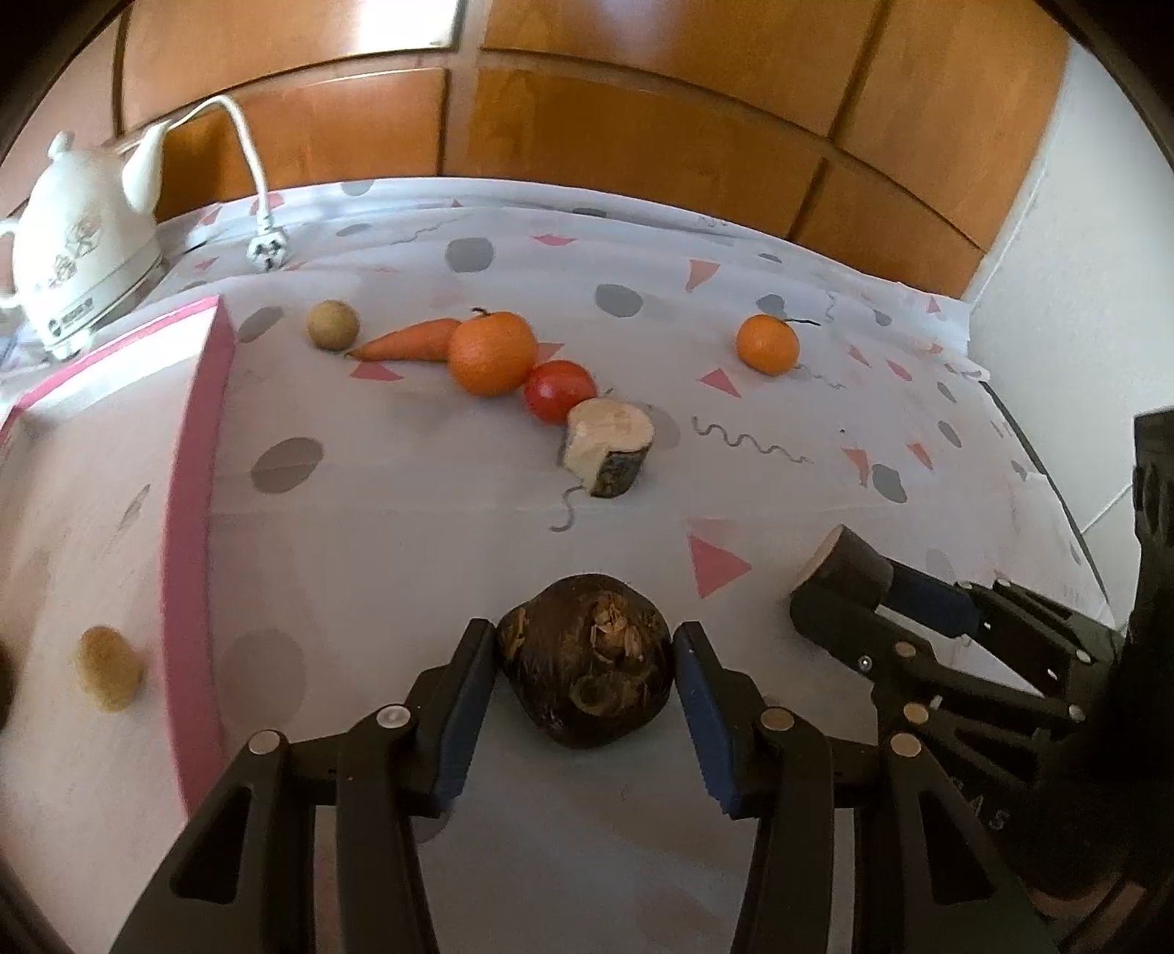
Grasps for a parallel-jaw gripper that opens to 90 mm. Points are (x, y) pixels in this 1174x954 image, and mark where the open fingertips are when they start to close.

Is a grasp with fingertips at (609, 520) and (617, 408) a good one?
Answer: Yes

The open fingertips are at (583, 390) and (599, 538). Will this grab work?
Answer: No

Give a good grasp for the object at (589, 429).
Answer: [[527, 446], [670, 462]]

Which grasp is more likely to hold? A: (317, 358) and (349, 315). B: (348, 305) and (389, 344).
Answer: A

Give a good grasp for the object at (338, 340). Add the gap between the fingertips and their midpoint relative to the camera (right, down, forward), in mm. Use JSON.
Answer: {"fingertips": [[299, 328], [375, 339]], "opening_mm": 48, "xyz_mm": [-123, -88, 188]}

